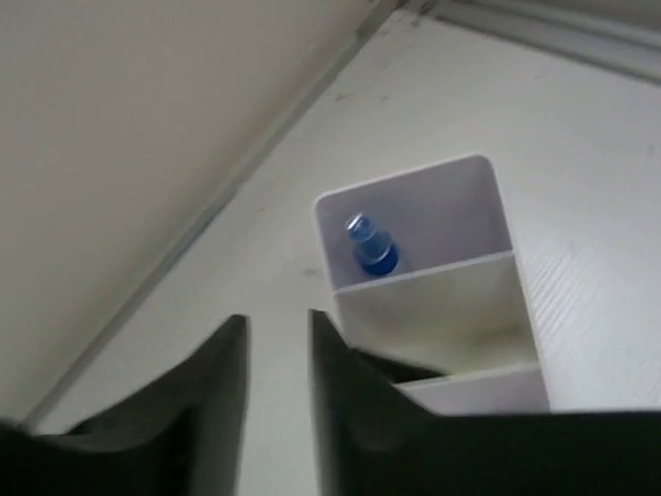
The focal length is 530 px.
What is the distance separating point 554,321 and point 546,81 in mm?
203

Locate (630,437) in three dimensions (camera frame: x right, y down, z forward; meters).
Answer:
(0.019, 0.012, 0.033)

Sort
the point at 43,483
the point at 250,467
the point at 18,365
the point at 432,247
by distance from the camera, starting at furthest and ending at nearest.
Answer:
1. the point at 18,365
2. the point at 250,467
3. the point at 432,247
4. the point at 43,483

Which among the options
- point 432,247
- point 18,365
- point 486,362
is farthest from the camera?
point 18,365

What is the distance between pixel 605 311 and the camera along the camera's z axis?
1.130 ft

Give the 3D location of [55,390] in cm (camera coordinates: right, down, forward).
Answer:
(-25.1, 13.0, 46.4)

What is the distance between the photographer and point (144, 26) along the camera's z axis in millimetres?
375

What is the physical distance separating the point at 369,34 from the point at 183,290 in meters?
0.310

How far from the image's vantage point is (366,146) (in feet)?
1.533

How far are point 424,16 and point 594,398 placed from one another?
38.7 centimetres

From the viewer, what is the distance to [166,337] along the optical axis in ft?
1.468

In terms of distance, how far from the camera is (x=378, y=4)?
55.5 cm

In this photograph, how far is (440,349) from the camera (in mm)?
357

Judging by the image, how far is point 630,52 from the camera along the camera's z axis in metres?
0.434

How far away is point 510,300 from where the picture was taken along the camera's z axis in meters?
0.302

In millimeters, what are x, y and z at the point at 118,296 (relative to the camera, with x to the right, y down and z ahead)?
(-196, 45, 478)

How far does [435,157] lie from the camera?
0.439 metres

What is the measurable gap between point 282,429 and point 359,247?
174 millimetres

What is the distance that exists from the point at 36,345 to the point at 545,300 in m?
0.404

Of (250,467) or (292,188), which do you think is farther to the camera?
(292,188)

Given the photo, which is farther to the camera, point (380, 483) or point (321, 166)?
point (321, 166)

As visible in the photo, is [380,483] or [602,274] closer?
[380,483]

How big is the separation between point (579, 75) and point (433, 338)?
0.246 meters
